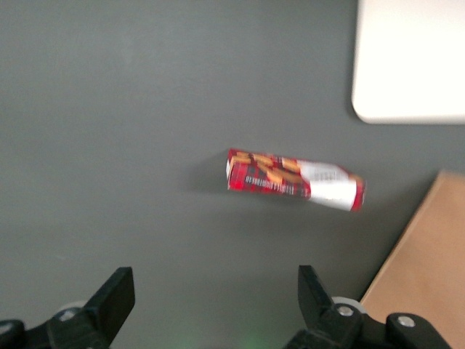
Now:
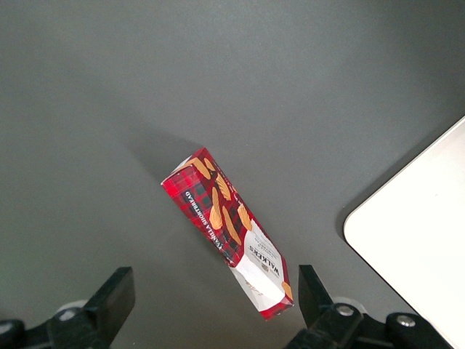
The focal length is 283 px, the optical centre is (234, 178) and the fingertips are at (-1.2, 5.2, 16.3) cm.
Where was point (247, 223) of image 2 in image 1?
[295, 165]
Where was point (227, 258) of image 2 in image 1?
[301, 195]
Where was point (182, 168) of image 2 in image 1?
[231, 169]
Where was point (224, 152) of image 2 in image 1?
[243, 140]
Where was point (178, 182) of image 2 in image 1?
[236, 177]
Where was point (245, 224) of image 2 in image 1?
[295, 167]
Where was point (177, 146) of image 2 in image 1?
[214, 162]
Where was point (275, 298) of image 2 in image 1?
[351, 193]
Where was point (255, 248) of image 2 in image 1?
[314, 173]
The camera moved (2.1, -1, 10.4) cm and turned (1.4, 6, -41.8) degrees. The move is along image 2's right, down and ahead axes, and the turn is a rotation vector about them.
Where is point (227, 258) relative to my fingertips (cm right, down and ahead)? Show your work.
Same point in image 1: (301, 195)
Lens distortion: small
Without the rotation = (301, 195) rotated by (-1.4, -6, 41.8) degrees = (243, 231)
Parallax in y = 231 − 258 = -27 px
Pixels from centre = 231 − 178 = 53 px
Depth = (focal length × move down − pixels from centre × move ahead) ÷ parallax = (283 × (-1) − 53 × 10.4) ÷ (-27) = (-283 − 551.2) ÷ (-27) = -834.2 ÷ (-27) = 30.9 cm
Right of the camera = (x − centre x) × depth ÷ focal length = (227 − 234) × 30.9 ÷ 283 = -0.8 cm
Down from the camera = (y − centre y) × depth ÷ focal length = (258 − 178) × 30.9 ÷ 283 = 8.7 cm
From the fingertips = (right, down, depth) − fingertips = (-0.8, 8.7, 30.9) − (-1.2, 5.2, 16.3) = (0.4, 3.5, 14.6) cm
Between the fingers? no
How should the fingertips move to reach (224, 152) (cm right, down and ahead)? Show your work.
Same point in image 1: (243, 140)
Lens distortion: small, but the parallax is too slight for a reliable depth
Depth ≈ 39.8 cm
Right of the camera = (x − centre x) × depth ÷ focal length = (224 − 234) × 39.8 ÷ 283 = -1.4 cm
Down from the camera = (y − centre y) × depth ÷ focal length = (152 − 178) × 39.8 ÷ 283 = -3.7 cm
From the fingertips = (right, down, depth) − fingertips = (-1.4, -3.7, 39.8) − (-1.2, 5.2, 16.3) = (-0.2, -8.9, 23.5) cm
Between the fingers? no
